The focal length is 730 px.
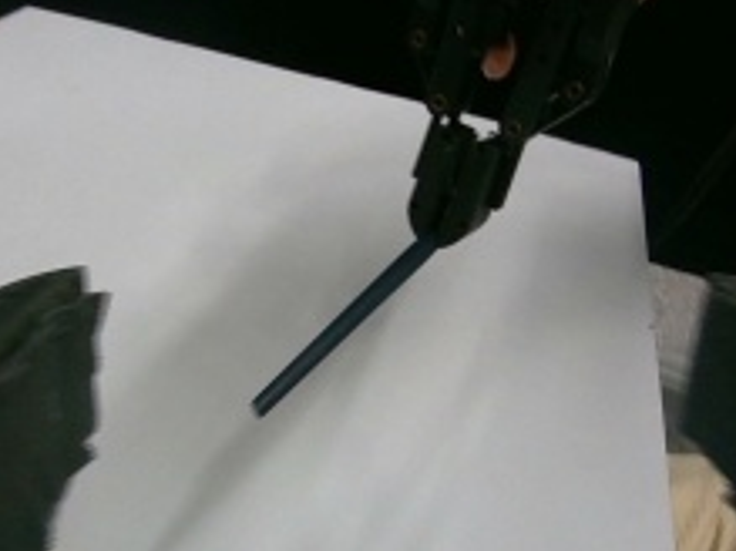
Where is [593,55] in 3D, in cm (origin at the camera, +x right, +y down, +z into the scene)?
(6.9, -6.8, 23.1)

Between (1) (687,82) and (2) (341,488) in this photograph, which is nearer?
(2) (341,488)

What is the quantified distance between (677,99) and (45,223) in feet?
3.063

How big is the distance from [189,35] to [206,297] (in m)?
1.165

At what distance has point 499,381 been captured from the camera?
33.2 cm

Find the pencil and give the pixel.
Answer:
(341, 330)

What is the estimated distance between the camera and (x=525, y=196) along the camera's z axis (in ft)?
1.577

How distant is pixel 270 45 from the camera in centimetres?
134.2

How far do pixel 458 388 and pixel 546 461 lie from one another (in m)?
0.048

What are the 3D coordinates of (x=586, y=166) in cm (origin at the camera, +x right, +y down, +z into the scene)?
(15.6, -7.8, 53.5)

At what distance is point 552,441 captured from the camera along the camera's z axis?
30.7cm

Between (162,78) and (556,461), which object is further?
(162,78)

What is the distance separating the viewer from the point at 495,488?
0.281 metres

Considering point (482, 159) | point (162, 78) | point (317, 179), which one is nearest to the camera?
point (482, 159)

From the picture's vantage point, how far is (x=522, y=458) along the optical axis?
11.68 inches

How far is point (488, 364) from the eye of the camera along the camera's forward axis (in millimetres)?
340

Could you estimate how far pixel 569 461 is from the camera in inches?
11.79

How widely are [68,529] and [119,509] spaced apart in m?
0.017
